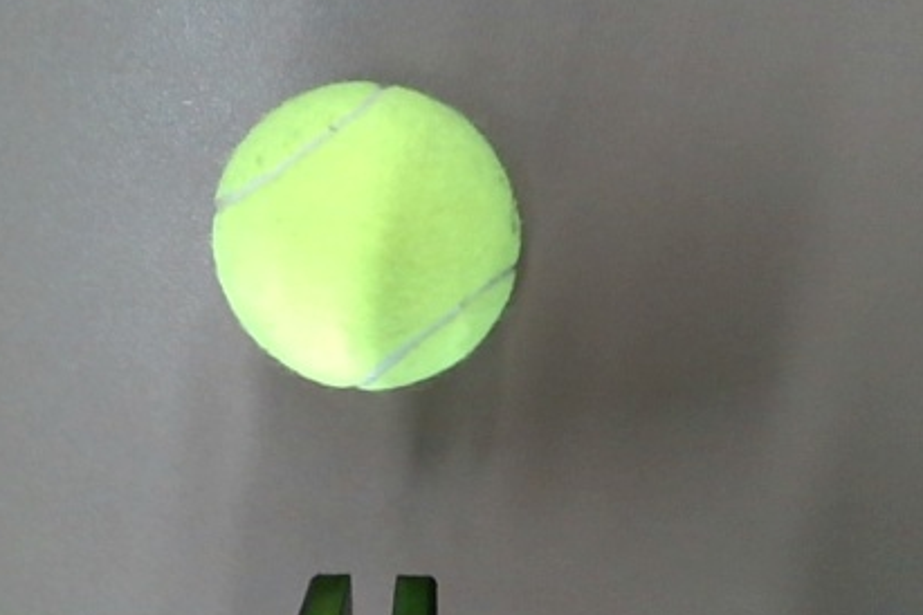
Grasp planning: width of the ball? About 2.6 inches, judging by the image.
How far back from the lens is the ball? Somewhere near 6.8 inches.
